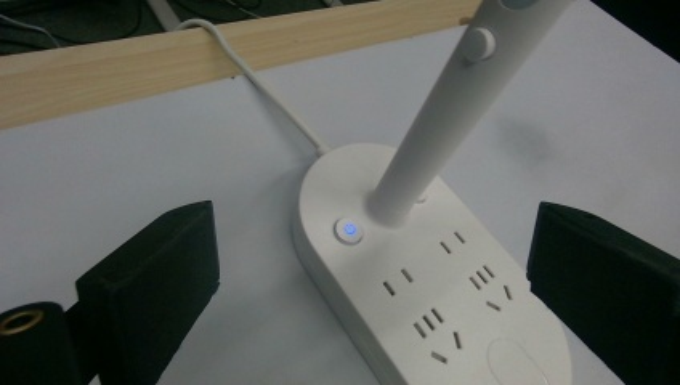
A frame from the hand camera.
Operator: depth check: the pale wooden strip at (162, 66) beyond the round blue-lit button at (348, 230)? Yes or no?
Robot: yes
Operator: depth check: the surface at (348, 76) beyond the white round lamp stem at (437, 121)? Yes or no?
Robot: yes
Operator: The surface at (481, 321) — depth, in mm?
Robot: 176 mm
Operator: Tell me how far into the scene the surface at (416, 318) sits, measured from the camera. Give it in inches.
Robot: 6.6 in
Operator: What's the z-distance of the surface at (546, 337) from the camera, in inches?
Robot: 7.1 in
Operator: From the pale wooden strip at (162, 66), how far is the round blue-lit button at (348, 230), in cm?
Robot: 22.3 cm
